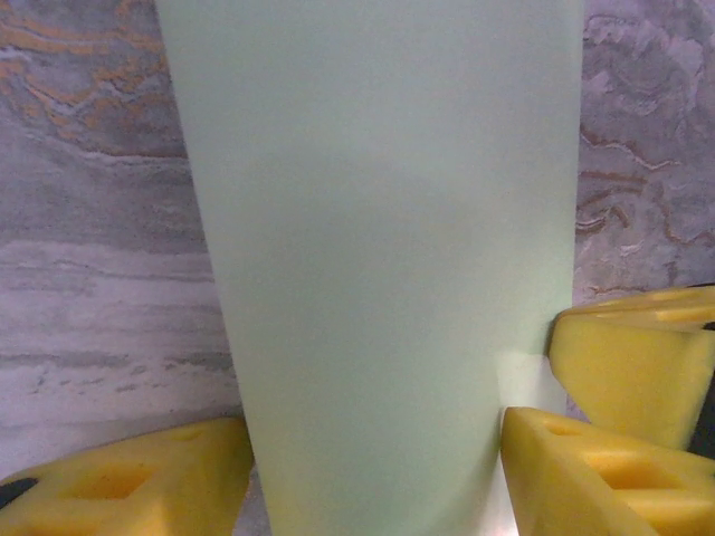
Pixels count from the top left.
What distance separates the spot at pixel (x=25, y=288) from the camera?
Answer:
70mm
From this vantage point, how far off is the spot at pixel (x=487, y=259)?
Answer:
91mm
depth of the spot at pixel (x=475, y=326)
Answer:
91mm
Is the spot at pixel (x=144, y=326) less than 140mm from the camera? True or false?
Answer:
true
